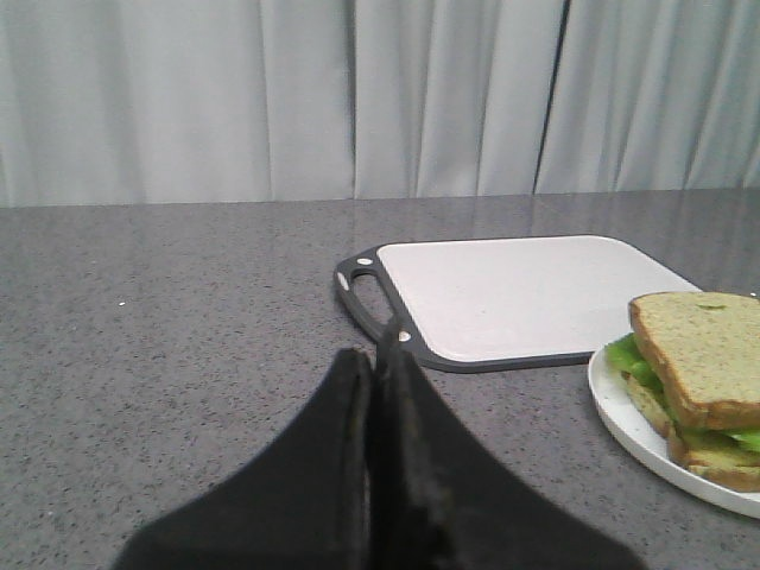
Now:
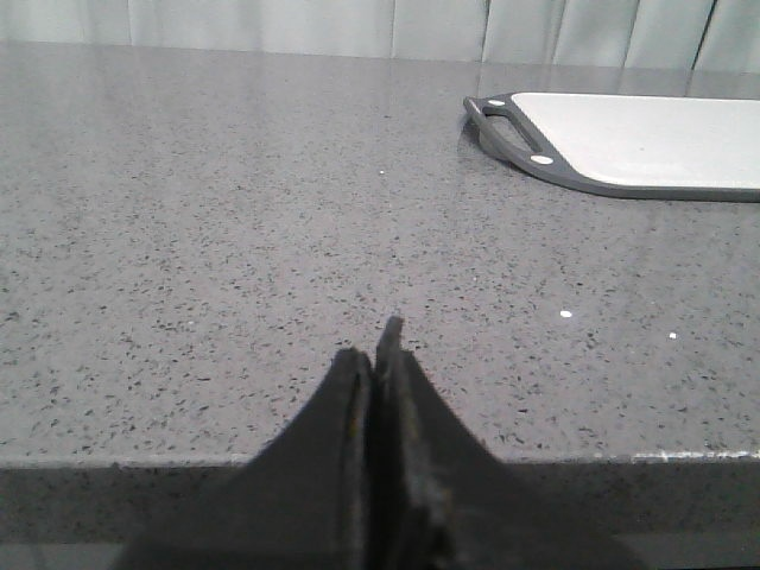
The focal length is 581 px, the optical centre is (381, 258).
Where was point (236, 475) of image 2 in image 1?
on the gripper
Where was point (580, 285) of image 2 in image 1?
hidden
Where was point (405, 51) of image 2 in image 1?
[284, 194]
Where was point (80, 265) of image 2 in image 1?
out of view
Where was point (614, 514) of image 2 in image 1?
out of view
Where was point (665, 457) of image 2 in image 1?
out of view
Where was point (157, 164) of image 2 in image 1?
[44, 384]
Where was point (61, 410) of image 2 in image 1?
out of view
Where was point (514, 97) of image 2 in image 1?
[380, 252]
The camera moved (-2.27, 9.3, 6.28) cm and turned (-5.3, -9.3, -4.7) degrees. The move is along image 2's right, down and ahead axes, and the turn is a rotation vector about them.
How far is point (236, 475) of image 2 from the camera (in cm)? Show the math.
Same point in image 1: it moves with the camera, so can't triangulate
Depth by eye: about 7.1 cm
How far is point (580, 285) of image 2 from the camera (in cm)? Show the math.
Same point in image 1: hidden, so can't triangulate
Depth by eye: about 27.8 cm
